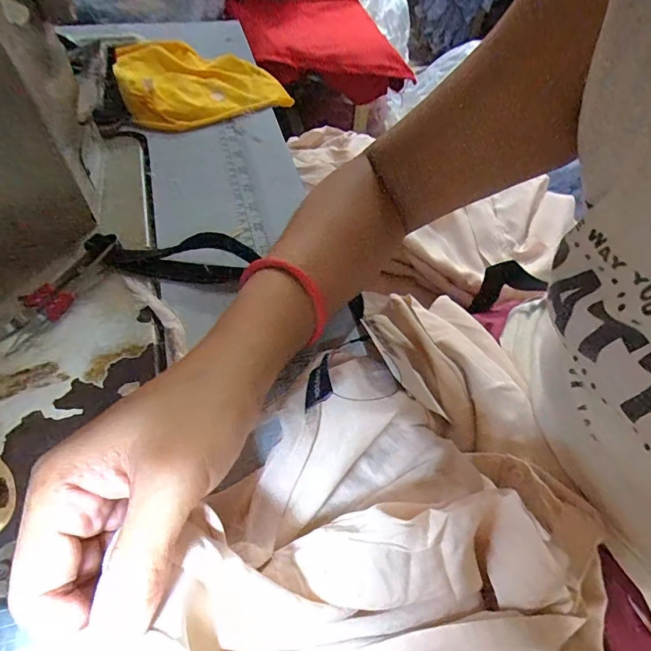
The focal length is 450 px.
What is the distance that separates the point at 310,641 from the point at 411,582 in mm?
49

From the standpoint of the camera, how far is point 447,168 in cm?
30.0

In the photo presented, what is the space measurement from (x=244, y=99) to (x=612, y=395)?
0.420 m

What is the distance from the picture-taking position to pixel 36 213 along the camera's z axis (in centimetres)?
31.0

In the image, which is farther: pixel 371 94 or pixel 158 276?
pixel 371 94

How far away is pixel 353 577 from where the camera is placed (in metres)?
0.180

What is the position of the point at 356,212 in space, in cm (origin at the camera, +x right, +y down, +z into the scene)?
(2.0, -7.5, 29.6)

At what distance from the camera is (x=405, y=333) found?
0.384 m

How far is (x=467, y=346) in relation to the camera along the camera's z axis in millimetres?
360

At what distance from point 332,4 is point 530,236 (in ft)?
3.618

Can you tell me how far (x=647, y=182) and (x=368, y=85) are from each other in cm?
108.9

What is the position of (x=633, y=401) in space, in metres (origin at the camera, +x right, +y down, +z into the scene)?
(0.159, 0.039, 0.230)

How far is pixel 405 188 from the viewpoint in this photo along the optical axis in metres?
0.309

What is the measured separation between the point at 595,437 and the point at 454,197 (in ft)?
0.574

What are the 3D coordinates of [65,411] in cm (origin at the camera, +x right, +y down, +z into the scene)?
(-14.9, 4.9, 25.5)

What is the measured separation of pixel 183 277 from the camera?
31.6cm

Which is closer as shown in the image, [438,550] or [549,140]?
[438,550]

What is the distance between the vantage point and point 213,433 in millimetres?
155

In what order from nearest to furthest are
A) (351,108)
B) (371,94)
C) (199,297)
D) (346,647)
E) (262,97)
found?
(346,647) → (199,297) → (262,97) → (371,94) → (351,108)

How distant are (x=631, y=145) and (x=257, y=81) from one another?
1.320 ft

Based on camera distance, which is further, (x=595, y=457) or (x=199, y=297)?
(x=199, y=297)

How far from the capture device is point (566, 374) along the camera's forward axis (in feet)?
0.936

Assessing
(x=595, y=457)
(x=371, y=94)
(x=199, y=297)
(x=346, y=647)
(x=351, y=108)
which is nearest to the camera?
(x=346, y=647)
